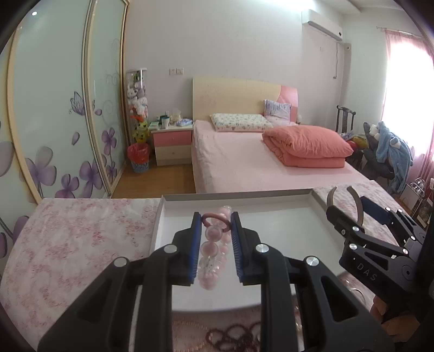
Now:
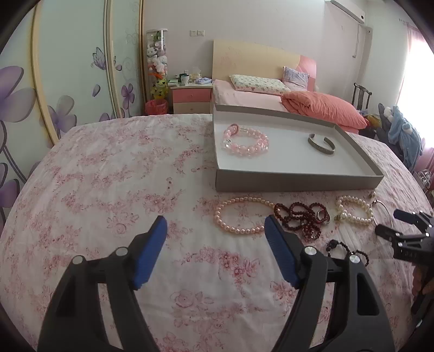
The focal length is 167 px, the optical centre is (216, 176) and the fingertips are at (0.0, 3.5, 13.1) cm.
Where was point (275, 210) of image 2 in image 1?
[206, 338]
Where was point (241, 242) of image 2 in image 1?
out of view
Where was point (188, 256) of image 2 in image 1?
out of view
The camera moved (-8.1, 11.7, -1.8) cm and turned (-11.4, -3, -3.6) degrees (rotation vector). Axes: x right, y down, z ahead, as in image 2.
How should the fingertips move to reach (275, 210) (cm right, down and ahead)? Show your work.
In image 1: (206, 338)
Lens distortion: too large to triangulate
Depth ≈ 17.5 cm
Right of the camera ≈ 6.6 cm
Down from the camera ≈ 3.8 cm
Offset = (right, down, depth) - fingertips = (6.6, 3.8, 17.5) - (0.0, 3.5, 13.1) = (6.6, 0.3, 4.4) cm
Between the fingers? no
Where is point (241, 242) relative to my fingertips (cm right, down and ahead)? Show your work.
In image 1: out of view, so can't triangulate
Depth ≈ 15.5 cm
Right of the camera ≈ 2.5 cm
Down from the camera ≈ 6.5 cm
Offset = (right, down, depth) - fingertips = (2.5, 6.5, 15.5) - (0.0, 3.5, 13.1) = (2.5, 3.0, 2.4) cm
Between the fingers? no
